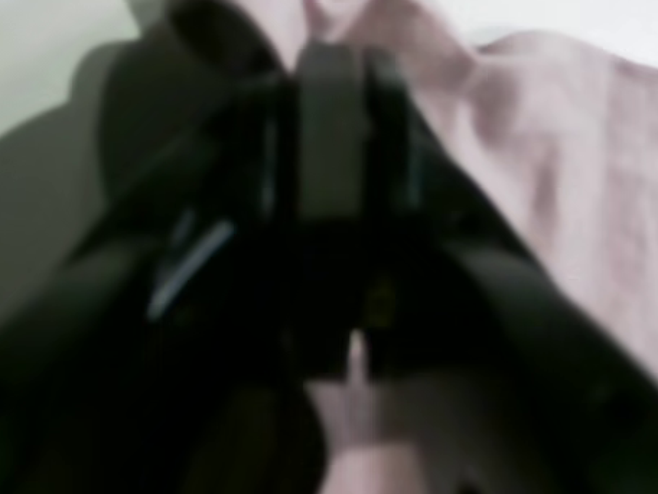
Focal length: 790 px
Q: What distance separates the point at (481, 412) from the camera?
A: 7.8cm
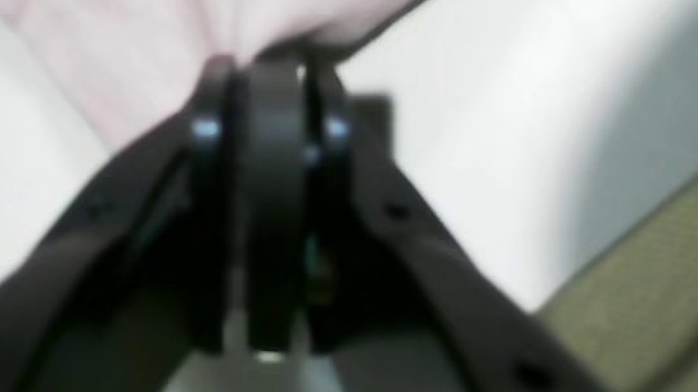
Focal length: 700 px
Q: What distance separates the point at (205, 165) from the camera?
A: 9.4cm
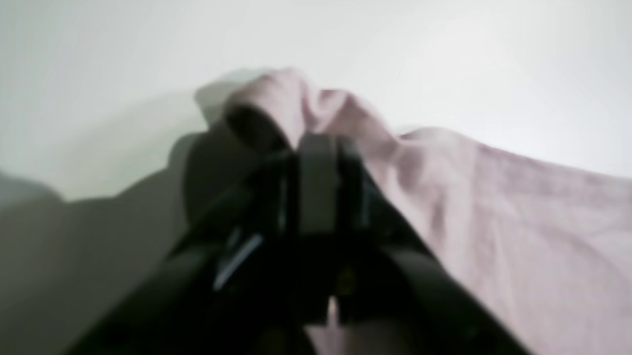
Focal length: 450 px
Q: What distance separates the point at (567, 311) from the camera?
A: 18.1cm
